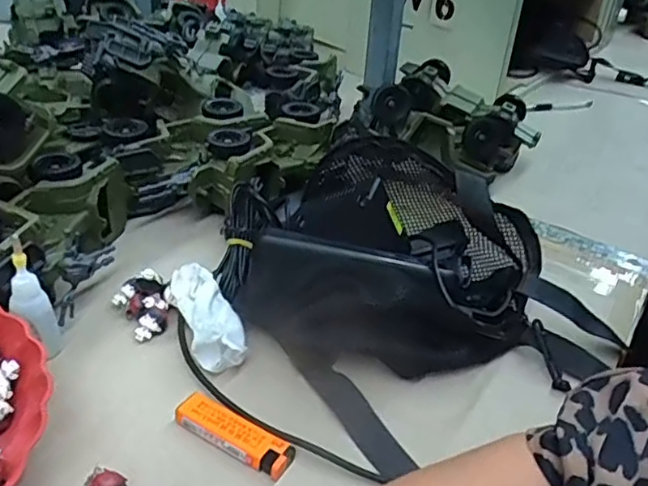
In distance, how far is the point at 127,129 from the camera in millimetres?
625

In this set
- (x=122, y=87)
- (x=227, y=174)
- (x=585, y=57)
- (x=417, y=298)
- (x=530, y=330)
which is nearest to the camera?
(x=417, y=298)

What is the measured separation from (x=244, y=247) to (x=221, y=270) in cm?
2.8

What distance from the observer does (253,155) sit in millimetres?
596

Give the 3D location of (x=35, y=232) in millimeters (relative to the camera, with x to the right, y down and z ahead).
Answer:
(-218, -8, 460)

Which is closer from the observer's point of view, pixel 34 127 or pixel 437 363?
pixel 437 363

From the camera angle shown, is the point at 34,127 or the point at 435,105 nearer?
the point at 34,127

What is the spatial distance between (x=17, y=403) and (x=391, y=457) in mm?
244

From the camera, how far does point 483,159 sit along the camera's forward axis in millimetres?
757

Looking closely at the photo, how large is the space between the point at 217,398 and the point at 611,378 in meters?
0.248

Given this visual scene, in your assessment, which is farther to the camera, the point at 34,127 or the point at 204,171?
the point at 204,171

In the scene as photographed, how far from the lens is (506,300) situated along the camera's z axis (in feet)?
1.614

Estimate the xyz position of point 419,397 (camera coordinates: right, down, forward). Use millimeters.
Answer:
(69, 111, 437)

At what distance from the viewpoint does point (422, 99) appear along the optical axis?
815 mm

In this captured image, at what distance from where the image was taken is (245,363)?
0.454 metres

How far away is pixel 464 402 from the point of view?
438 millimetres

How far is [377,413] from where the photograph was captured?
42.2 centimetres

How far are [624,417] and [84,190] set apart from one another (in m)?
0.447

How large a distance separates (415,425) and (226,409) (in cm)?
12.9

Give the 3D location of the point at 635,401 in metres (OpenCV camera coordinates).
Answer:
(0.149, 0.076, 0.292)

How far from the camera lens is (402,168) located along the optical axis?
20.69 inches

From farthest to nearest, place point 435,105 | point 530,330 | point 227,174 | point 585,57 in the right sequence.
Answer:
point 585,57 → point 435,105 → point 227,174 → point 530,330

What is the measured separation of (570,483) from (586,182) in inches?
24.81
